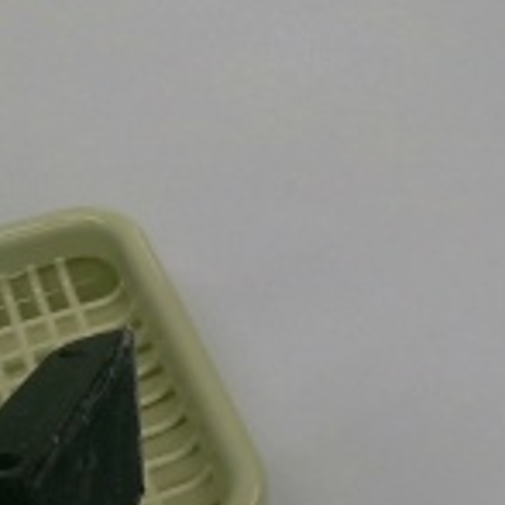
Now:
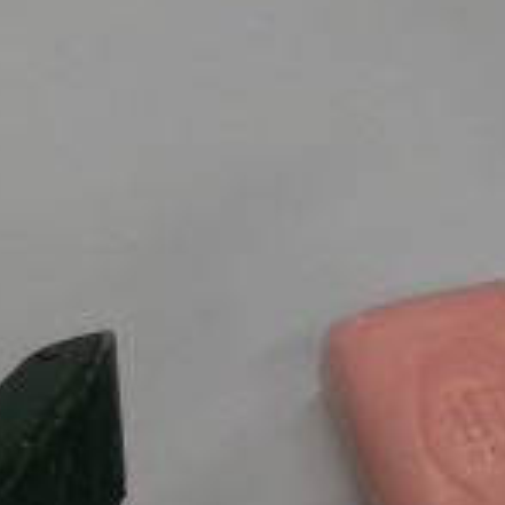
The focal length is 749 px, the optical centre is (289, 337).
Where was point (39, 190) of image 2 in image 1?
[439, 144]
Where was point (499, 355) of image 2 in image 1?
out of view
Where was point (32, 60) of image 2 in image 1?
[415, 60]
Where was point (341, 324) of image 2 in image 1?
out of view
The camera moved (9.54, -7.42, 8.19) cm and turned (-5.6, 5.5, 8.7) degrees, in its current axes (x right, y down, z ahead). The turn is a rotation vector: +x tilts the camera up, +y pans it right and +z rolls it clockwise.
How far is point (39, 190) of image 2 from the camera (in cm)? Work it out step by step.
Same point in image 1: (439, 144)
Lens distortion: small
Without the rotation = (439, 144) rotated by (5.6, -5.5, -8.7) degrees = (332, 51)
Parallax in x = 332 - 39 = 293 px
Pixels from centre = 332 - 289 = 43 px
Depth = (focal length × move right - pixels from centre × move ahead) / parallax = (749 × 9.54 - 43 × 8.19) / 293 = (7145.46 - 352.17) / 293 = 6793.29 / 293 = 23.2 cm
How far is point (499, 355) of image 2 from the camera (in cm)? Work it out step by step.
Same point in image 1: out of view, so can't triangulate
Depth by eye ≈ 16.6 cm
